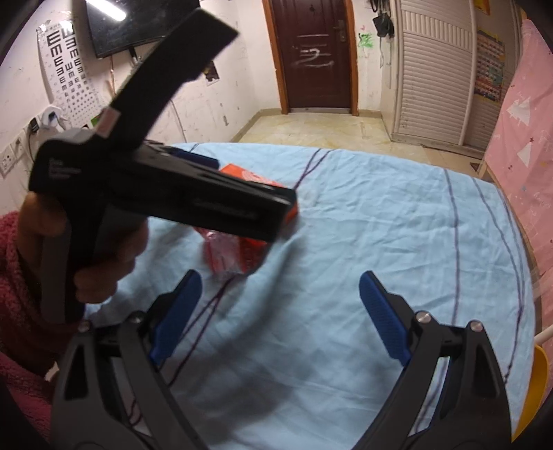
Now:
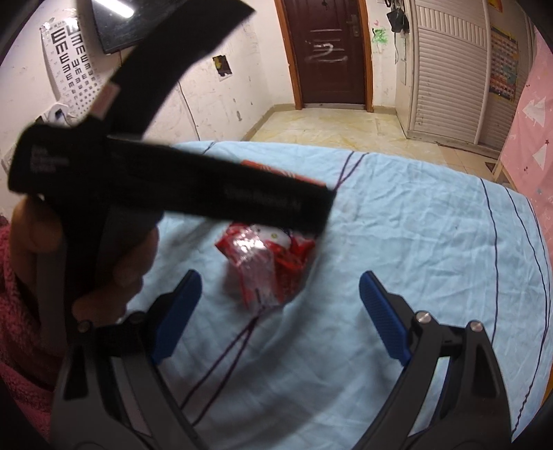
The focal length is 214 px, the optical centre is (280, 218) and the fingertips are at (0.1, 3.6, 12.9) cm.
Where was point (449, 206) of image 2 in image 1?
[407, 193]
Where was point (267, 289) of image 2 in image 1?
[231, 259]
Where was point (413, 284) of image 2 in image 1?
[366, 259]
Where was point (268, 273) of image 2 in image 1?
[232, 245]
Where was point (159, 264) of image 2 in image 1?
[148, 248]
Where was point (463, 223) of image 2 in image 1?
[421, 208]
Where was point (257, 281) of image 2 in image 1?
[222, 251]
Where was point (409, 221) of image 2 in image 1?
[365, 205]
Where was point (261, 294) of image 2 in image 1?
[226, 262]
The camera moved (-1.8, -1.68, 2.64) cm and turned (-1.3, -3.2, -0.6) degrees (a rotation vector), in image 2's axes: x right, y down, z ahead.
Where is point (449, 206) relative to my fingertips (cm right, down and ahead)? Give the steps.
In image 1: (407, 193)
Lens distortion: too large to triangulate
Depth: about 15.0 cm
Right of the camera: about 15.5 cm
Down from the camera: about -1.1 cm
From the fingertips = (right, down, depth) - fingertips = (15.5, -1.1, 15.0) - (0.1, 3.6, 12.9) = (15.4, -4.7, 2.1) cm
Between the fingers? no
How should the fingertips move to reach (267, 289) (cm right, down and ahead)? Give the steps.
In image 1: (231, 259)
Lens distortion: small
Without the rotation = (231, 259) rotated by (1.3, 3.2, 0.6) degrees = (243, 253)
Disparity in y = 253 - 289 = -36 px
Pixels from centre = 253 - 218 = 35 px
Depth = (focal length * move down - pixels from centre * move ahead) / disparity = (214 * (-1.68) - 35 * 2.64) / (-36) = (-359.52 - 92.4) / (-36) = -451.92 / (-36) = 12.6 cm
Right of the camera: about -0.8 cm
Down from the camera: about 4.4 cm
From the fingertips = (right, down, depth) - fingertips = (-0.8, 4.4, 12.6) - (0.1, 3.6, 12.9) = (-0.9, 0.8, -0.3) cm
Between the fingers? yes
